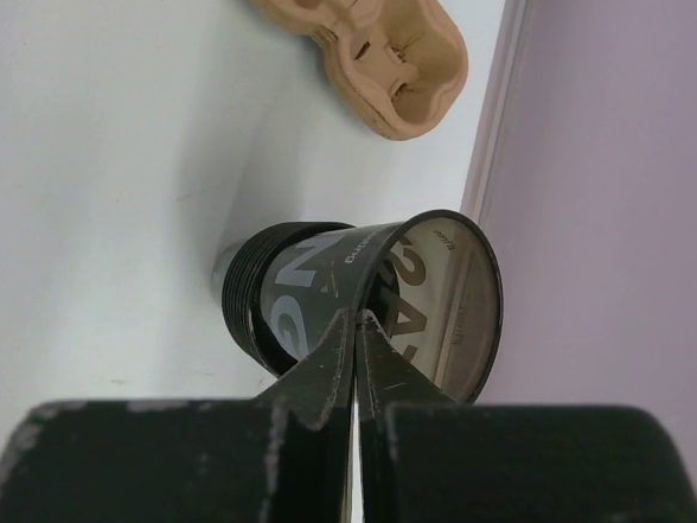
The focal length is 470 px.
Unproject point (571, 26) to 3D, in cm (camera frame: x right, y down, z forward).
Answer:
(23.8, -24.9, 48.3)

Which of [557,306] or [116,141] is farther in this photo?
[557,306]

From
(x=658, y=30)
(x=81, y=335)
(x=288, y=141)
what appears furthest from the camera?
(x=658, y=30)

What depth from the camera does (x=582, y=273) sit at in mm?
415

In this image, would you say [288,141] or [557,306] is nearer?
[288,141]

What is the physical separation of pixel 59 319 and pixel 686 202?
46.5cm

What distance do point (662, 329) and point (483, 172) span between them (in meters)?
0.228

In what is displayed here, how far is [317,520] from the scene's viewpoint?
58 millimetres

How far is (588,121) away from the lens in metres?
0.444

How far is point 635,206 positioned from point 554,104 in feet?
0.508

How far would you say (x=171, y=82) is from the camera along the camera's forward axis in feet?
1.074

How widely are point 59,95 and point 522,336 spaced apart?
16.88 inches

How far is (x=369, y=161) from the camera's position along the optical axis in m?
0.409

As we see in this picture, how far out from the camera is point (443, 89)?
1.188ft

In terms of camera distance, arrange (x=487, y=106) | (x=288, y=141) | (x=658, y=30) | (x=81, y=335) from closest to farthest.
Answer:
(x=81, y=335) → (x=288, y=141) → (x=658, y=30) → (x=487, y=106)

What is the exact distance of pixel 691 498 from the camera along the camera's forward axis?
3.0cm

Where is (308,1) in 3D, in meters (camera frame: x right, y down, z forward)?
(-0.028, -0.184, 0.327)

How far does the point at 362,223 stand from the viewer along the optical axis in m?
0.411

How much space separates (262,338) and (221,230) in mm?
129

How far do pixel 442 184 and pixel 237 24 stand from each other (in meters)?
0.228

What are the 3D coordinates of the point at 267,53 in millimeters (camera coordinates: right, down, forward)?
(-62, -160, 357)

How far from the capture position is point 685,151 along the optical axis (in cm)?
36.2

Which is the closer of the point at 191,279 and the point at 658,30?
the point at 191,279
